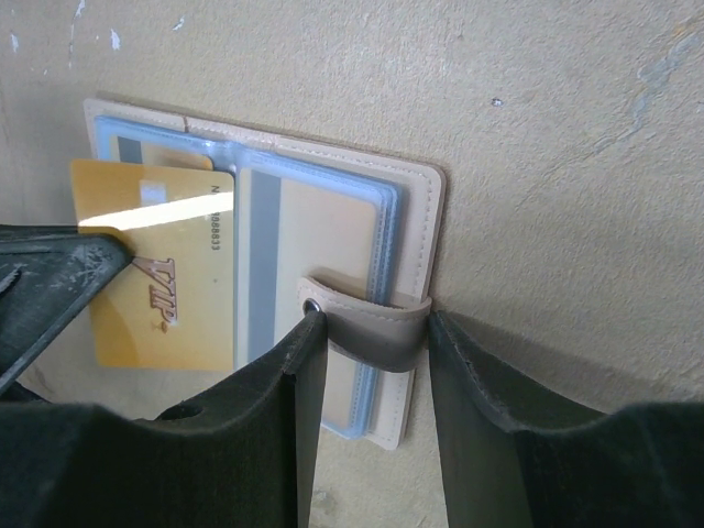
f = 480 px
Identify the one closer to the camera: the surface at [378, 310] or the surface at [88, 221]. For the surface at [378, 310] versus the surface at [88, 221], closer to the camera is the surface at [378, 310].
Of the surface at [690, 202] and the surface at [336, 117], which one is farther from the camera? Looking at the surface at [336, 117] and the surface at [690, 202], the one further back is the surface at [336, 117].
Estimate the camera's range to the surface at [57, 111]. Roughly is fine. From the look of it, the surface at [57, 111] is 223 mm from the camera.
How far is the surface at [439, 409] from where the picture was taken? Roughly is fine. The surface at [439, 409] sits 117 mm from the camera.
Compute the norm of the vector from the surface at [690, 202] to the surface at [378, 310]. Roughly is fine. Taking depth into account, the surface at [690, 202] and the surface at [378, 310] are 86 mm apart.
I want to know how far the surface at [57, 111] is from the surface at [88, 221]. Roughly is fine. In the real scene, the surface at [57, 111] and the surface at [88, 221] are separated by 79 mm, point to point.
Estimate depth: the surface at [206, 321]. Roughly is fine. Looking through the camera, the surface at [206, 321] is about 192 mm away.
